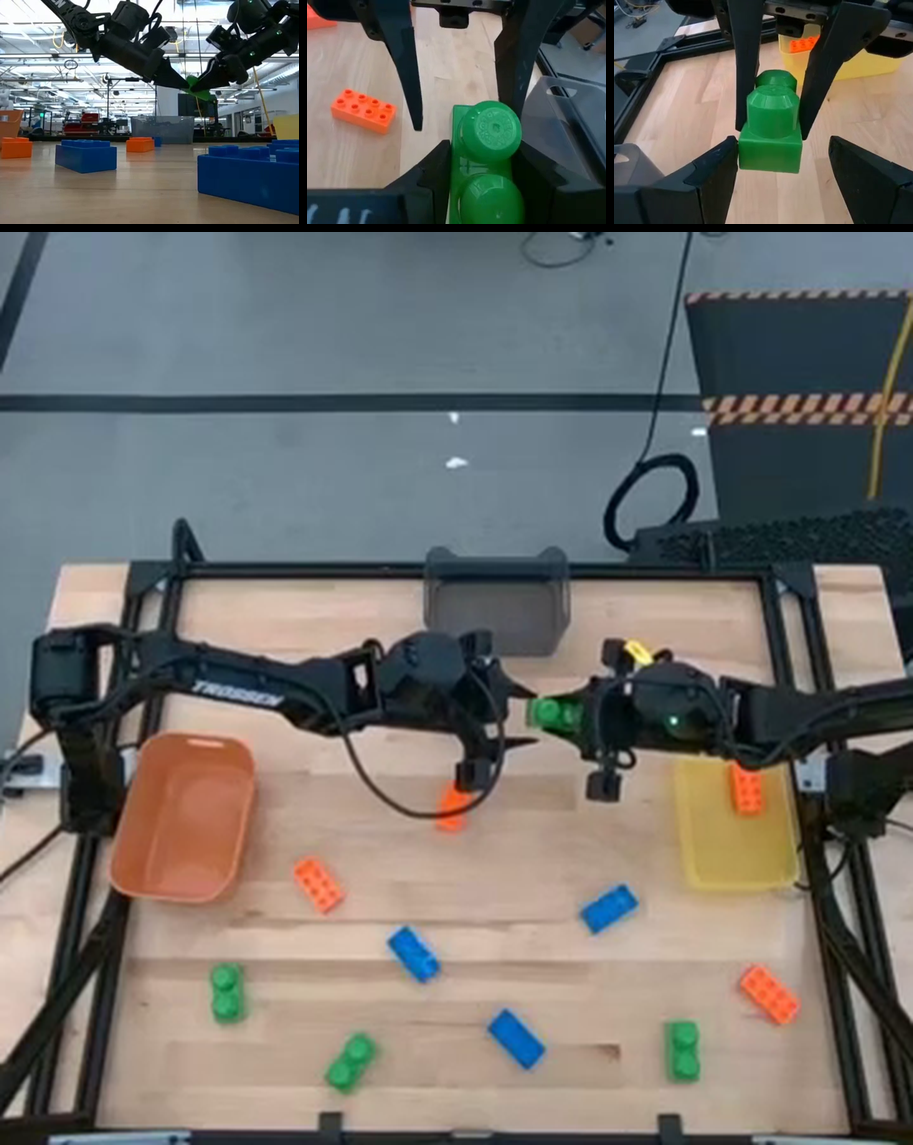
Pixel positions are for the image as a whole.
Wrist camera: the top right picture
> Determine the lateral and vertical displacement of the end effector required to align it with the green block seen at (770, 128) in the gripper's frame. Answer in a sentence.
It needs 0.01 m to the left and 0.02 m up.
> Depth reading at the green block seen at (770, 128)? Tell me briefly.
0.09 m.
